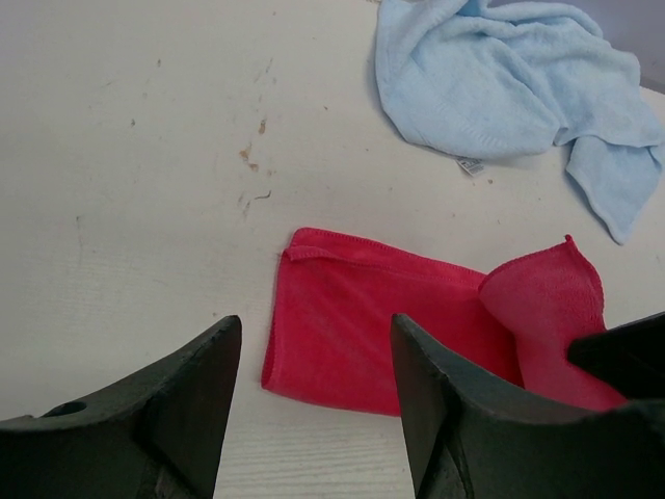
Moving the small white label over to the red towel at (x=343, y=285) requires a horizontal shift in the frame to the left.
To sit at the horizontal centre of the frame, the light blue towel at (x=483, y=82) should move left.
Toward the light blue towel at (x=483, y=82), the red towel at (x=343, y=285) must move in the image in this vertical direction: up.
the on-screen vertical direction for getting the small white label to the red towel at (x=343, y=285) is down
